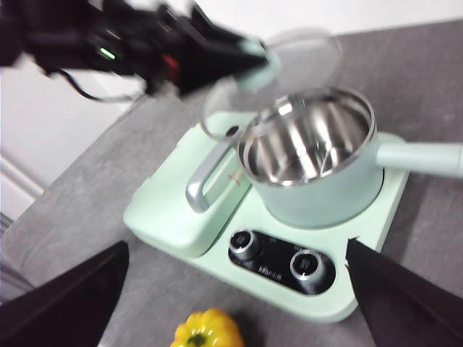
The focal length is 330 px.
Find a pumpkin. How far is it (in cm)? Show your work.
Position in the image: (207, 330)
Edge pixels: (177, 327), (238, 327)
Size in pixels = 238 - 177 = 61 px
Real size: about 7.1 cm
Distance = focal length * real size / size in pixels = 330 * 7.1 / 61 = 38.4 cm
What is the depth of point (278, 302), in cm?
34.3
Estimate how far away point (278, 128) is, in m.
0.408
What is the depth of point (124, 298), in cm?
50.4
